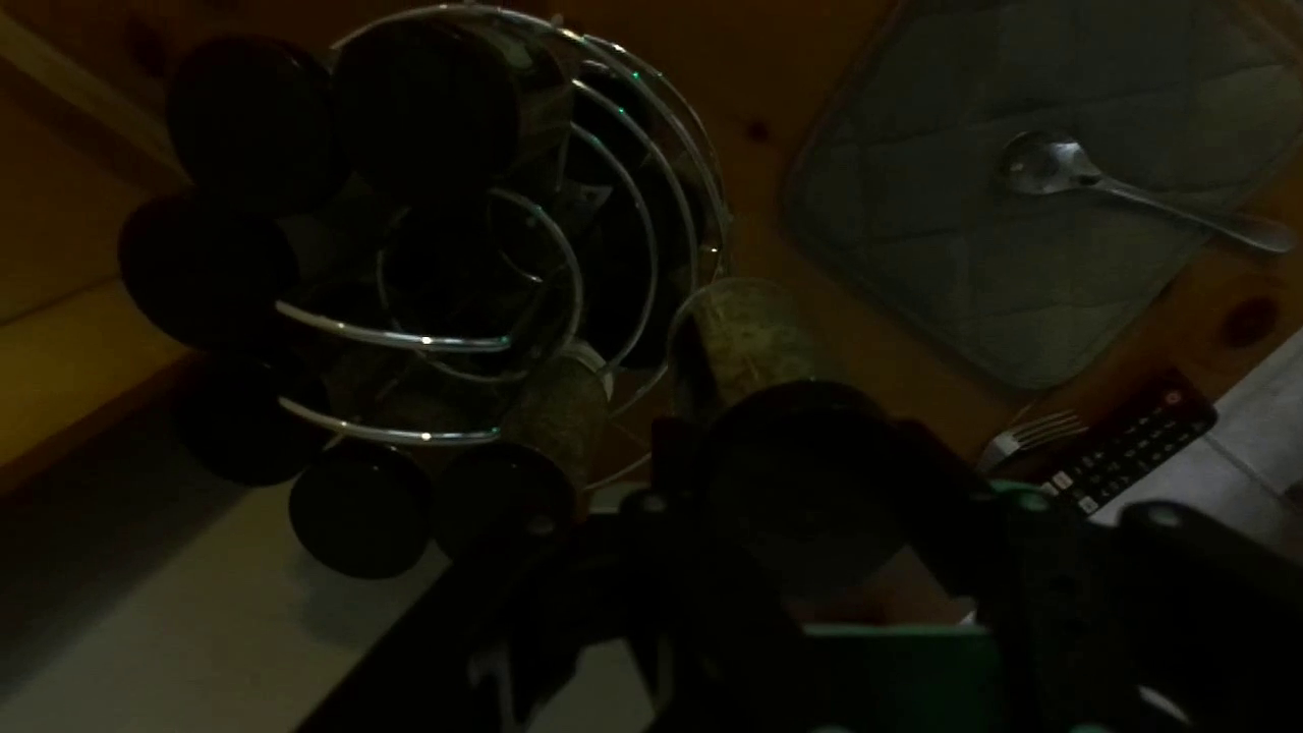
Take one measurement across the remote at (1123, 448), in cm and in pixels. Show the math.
True span ≈ 4.2 cm
Opposite edges: (1100, 419), (1145, 475)
Apparent span = √((1145 - 1100)² + (475 - 419)²) = 72 px
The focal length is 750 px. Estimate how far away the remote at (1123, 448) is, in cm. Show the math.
Distance = focal length × true span / apparent span = 750 × 4.2 / 72 = 43.8 cm
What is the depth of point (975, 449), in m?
0.47
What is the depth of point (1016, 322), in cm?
42.3
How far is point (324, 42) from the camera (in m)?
0.40
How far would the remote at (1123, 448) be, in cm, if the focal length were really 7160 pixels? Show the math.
Distance = focal length × true span / apparent span = 7160 × 4.2 / 72 = 417.7 cm
